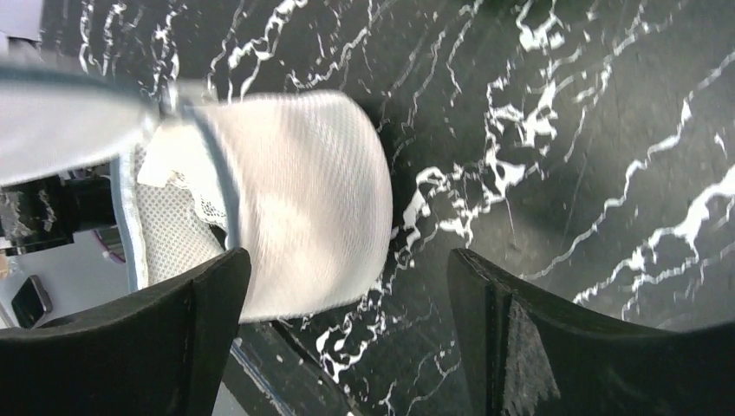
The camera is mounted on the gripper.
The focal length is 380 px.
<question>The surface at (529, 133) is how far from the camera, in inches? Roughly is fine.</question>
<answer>9</answer>
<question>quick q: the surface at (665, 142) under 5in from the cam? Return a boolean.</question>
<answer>false</answer>
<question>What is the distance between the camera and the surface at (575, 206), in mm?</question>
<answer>226</answer>
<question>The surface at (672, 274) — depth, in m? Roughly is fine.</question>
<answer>0.21</answer>
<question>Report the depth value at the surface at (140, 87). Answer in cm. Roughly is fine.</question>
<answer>42</answer>
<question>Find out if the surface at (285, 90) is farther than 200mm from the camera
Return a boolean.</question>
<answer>true</answer>
